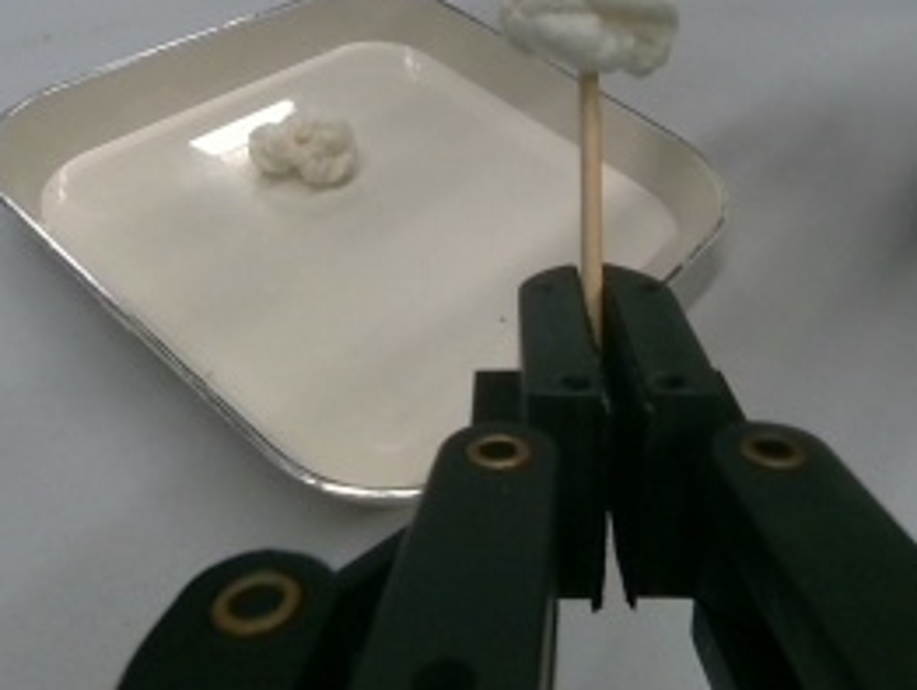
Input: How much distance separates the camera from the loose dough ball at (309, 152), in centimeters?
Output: 20.4 centimeters
